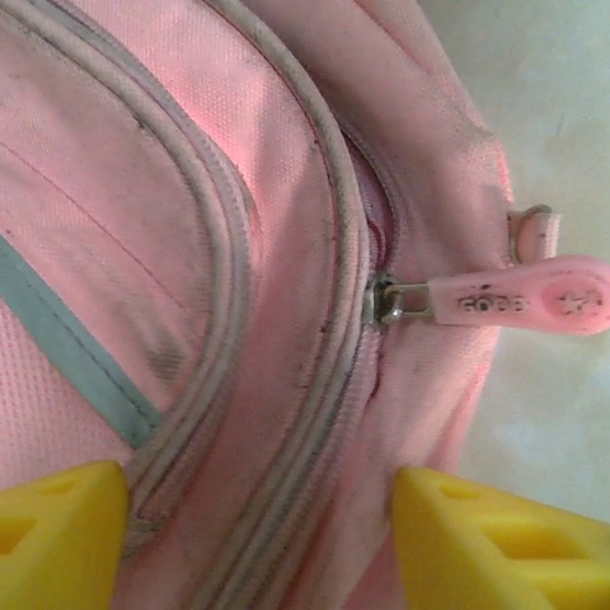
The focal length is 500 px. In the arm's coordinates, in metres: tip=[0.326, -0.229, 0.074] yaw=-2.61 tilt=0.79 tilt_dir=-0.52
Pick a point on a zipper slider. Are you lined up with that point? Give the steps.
Zipper slider: at (564, 295)
Spot straight below the gripper: (276, 486)
Gap right in the image ~ 0.054 m
Gap up in the image ~ 0.034 m
Image right, in the arm's axes = (cos(yaw), sin(yaw)) = (cos(-2.61), sin(-2.61)) = (-0.862, -0.507)
Image up, in the arm's axes = (-sin(yaw), cos(yaw)) = (0.507, -0.862)
Move = gap right * image right + gap up * image up = 0.054 * (-0.862, -0.507) + 0.034 * (0.507, -0.862) = (-0.029, -0.057) m
Target = tip + move = (0.326, -0.229) + (-0.029, -0.057) = (0.297, -0.286) m
Length of the move = sqrt((-0.029)**2 + (-0.057)**2) = 0.064 m
Lined up (within 0.02 m)? 0.064 >= 0.02, so no
